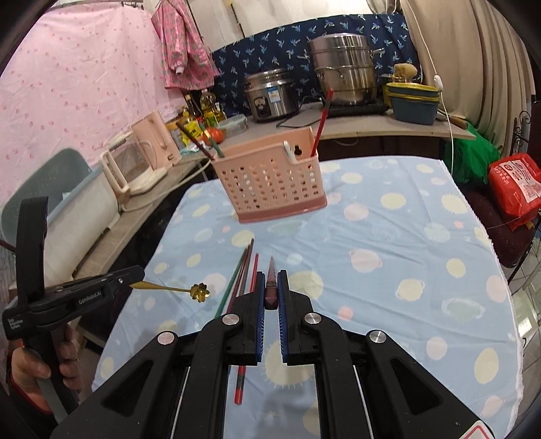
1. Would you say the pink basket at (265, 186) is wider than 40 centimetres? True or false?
False
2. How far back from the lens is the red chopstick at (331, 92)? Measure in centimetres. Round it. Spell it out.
Thirty centimetres
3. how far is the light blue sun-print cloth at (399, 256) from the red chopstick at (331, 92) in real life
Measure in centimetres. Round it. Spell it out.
Twenty-nine centimetres
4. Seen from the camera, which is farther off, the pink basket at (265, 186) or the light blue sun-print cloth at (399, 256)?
The pink basket
